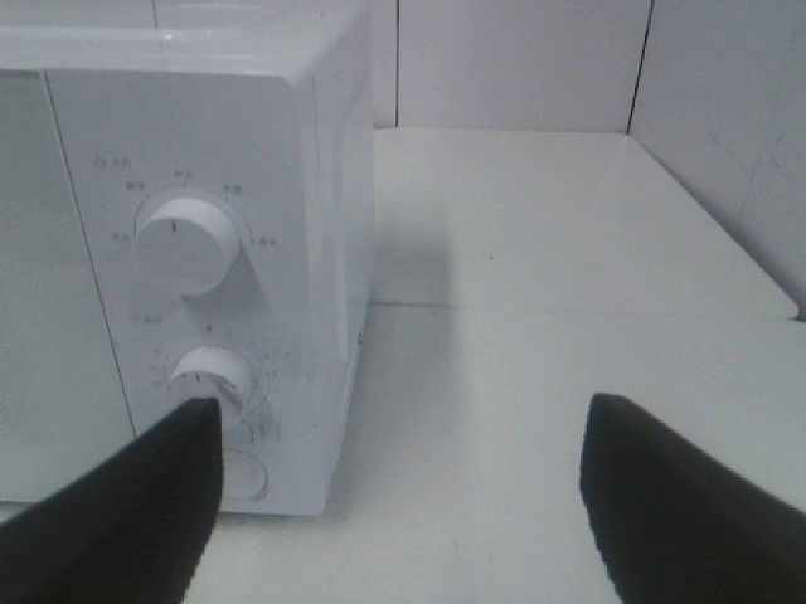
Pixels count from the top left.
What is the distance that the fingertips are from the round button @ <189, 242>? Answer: 15.5 centimeters
